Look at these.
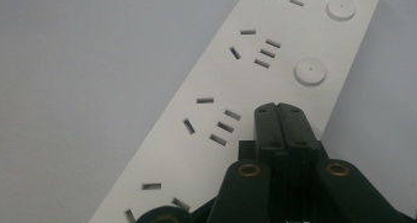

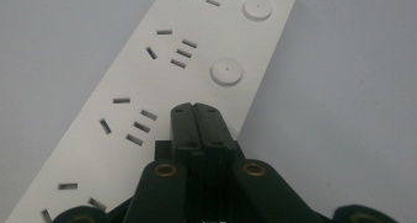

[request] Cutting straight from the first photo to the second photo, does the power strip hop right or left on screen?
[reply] Left
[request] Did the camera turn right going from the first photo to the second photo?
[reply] Yes
